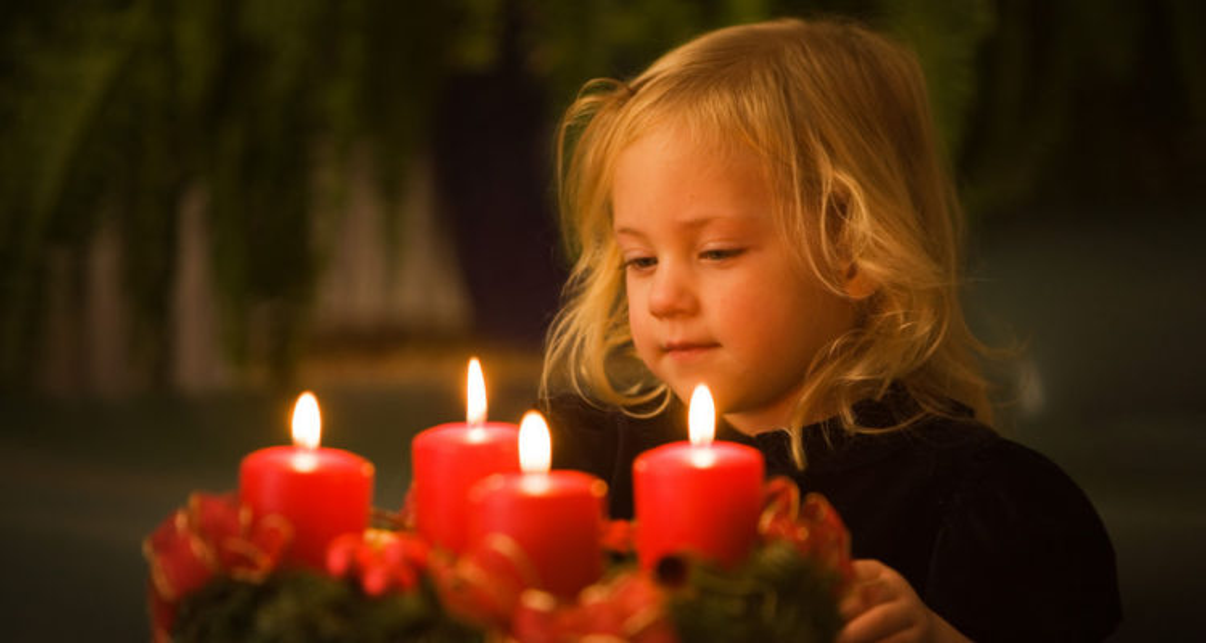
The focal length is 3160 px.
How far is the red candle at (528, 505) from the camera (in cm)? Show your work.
Edges: (472, 487), (598, 577)
Real span ≈ 7.3 cm
Span in the image = √((598 - 472)² + (577 - 487)²) = 155 px
Depth = focal length · real span / span in the image = 3160 · 7.3 / 155 = 148.8 cm
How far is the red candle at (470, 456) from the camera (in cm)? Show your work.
Edges: (477, 358), (454, 553)
Real span ≈ 9.7 cm
Span in the image = √((477 - 454)² + (553 - 358)²) = 196 px
Depth = focal length · real span / span in the image = 3160 · 9.7 / 196 = 156.4 cm
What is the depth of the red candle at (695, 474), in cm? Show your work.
Edges: (700, 384), (701, 559)
Real span ≈ 8.4 cm
Span in the image = √((701 - 700)² + (559 - 384)²) = 175 px
Depth = focal length · real span / span in the image = 3160 · 8.4 / 175 = 151.7 cm
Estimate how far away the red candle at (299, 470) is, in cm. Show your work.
Edges: (241, 462), (323, 564)
Real span ≈ 6.3 cm
Span in the image = √((323 - 241)² + (564 - 462)²) = 131 px
Depth = focal length · real span / span in the image = 3160 · 6.3 / 131 = 152.0 cm
